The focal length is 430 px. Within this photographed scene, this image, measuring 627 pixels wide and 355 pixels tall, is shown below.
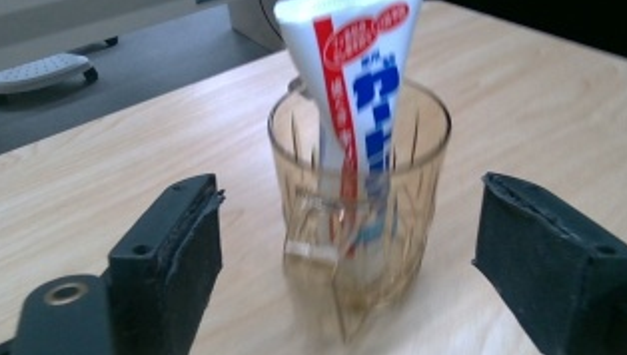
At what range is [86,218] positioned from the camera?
288 mm

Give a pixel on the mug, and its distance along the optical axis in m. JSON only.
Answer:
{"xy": [360, 210], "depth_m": 0.183}

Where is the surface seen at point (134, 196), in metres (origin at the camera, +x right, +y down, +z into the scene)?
(-0.126, 0.013, 0.303)

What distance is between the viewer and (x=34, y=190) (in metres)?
0.312

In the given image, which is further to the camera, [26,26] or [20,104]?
[20,104]

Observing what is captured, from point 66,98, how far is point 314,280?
69.04 inches

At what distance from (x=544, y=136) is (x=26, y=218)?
0.378 m

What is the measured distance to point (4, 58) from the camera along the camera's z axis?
1131mm

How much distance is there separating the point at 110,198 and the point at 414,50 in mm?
323

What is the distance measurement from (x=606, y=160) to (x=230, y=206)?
26.3 centimetres

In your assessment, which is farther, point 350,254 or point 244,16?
point 244,16

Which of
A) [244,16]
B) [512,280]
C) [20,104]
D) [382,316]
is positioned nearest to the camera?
[512,280]

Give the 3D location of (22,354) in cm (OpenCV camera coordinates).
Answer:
(-3.7, 2.2, 5.3)

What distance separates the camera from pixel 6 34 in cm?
110.4

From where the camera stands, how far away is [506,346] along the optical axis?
0.687ft

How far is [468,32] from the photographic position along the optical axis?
1.563 feet

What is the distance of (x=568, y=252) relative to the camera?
7.3 cm

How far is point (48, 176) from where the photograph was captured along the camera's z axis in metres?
0.325
